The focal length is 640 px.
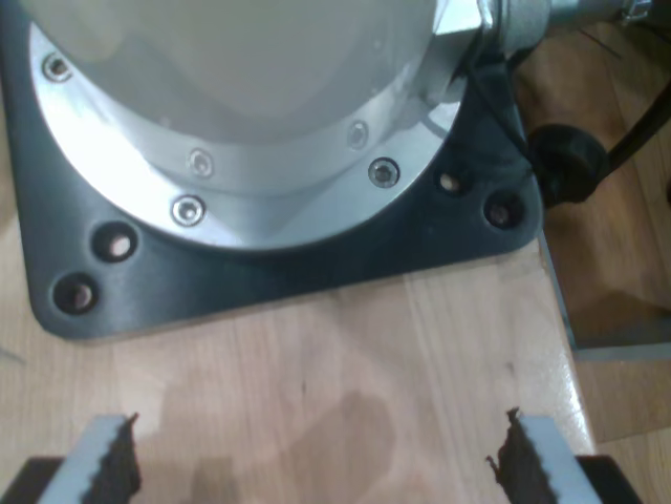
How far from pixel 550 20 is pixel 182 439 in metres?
0.145

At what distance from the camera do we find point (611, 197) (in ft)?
3.099

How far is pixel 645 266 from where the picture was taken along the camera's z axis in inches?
36.73

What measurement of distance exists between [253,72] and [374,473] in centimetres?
11.6

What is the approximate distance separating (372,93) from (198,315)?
7.9 centimetres

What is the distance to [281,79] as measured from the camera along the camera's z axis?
114mm

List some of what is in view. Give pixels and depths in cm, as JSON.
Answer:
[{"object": "metal flange", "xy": [247, 218], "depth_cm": 17.0}, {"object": "black base plate", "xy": [273, 278], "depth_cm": 17.9}, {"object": "tabletop", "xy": [315, 387], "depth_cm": 18.0}]

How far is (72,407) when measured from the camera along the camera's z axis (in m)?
0.175

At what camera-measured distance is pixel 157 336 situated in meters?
0.179

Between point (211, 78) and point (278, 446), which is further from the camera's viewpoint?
point (278, 446)

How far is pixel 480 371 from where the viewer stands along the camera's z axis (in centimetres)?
18.3

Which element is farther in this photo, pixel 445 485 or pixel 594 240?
pixel 594 240

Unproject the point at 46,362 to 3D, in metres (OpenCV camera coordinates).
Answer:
(-0.079, 0.029, 0.176)

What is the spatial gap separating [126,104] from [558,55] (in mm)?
991

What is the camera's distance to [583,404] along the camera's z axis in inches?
7.21

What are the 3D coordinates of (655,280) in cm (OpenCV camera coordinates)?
(46.0, 3.5, 93.1)

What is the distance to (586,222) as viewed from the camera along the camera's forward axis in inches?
36.94

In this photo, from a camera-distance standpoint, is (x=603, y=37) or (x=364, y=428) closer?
(x=364, y=428)
